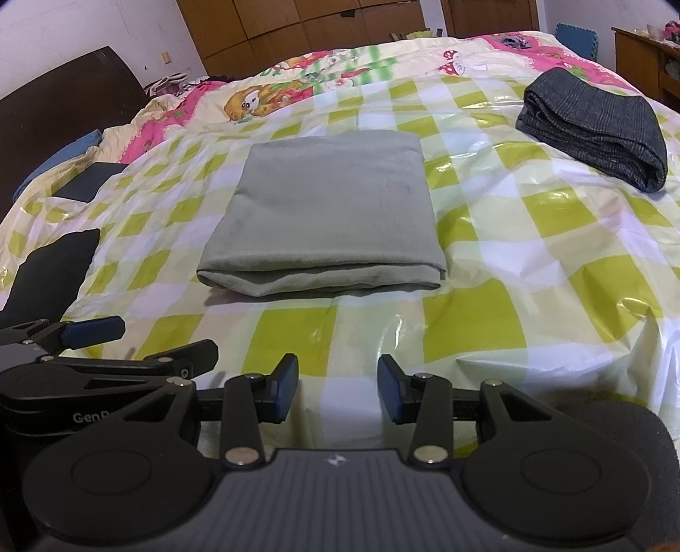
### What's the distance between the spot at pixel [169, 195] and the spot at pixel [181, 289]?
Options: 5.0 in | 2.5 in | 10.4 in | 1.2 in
10.4 in

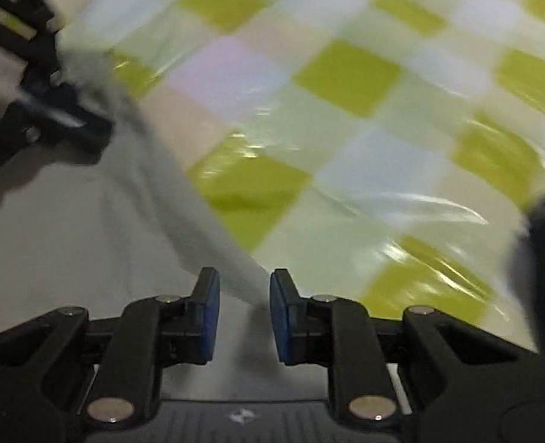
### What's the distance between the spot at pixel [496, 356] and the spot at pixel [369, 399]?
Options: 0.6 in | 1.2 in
1.2 in

